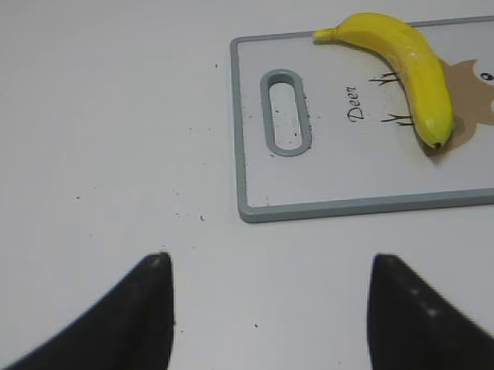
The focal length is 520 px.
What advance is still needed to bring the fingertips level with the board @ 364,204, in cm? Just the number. 26.2
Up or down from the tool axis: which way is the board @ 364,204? down
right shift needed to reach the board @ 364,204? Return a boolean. True
